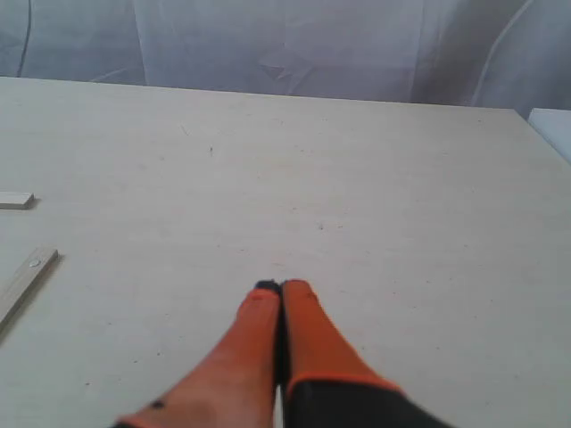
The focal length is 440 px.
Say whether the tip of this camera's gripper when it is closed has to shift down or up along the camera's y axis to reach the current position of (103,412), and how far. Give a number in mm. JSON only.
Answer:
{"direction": "down", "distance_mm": 98}

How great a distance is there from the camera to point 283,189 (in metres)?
0.467

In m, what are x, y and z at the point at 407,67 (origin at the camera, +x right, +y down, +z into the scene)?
(0.209, -0.219, 0.753)

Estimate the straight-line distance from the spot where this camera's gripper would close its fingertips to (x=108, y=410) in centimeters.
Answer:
20.4

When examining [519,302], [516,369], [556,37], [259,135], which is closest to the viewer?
[516,369]

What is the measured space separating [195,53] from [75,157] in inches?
13.18

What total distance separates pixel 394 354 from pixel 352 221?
148 mm

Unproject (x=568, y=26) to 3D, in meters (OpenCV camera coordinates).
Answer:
(0.458, -0.273, 0.713)

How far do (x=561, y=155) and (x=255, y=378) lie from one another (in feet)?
2.058

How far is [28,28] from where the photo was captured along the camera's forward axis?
746 millimetres

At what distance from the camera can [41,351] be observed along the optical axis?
29.6 cm

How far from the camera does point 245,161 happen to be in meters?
0.508

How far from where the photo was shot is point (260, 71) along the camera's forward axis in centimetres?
76.1

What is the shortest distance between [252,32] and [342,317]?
541mm

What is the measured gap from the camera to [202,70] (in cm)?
76.7

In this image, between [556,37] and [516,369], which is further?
[556,37]

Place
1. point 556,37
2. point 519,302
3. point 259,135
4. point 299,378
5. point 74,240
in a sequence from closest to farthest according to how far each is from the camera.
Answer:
point 299,378
point 519,302
point 74,240
point 259,135
point 556,37

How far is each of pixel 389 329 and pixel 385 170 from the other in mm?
227

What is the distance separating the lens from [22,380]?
0.912 ft

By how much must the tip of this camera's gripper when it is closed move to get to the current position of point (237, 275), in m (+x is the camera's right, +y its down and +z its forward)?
(-0.038, 0.034, 0.241)

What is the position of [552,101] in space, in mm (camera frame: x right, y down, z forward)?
(473, -167, 783)

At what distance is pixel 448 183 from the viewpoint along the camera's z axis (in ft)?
1.630

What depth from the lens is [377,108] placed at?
0.658 metres

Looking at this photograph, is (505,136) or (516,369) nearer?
(516,369)

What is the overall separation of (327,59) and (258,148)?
291 millimetres

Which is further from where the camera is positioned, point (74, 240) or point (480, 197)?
point (480, 197)

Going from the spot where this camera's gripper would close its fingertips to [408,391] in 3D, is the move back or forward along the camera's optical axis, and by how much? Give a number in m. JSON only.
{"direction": "forward", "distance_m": 0.167}
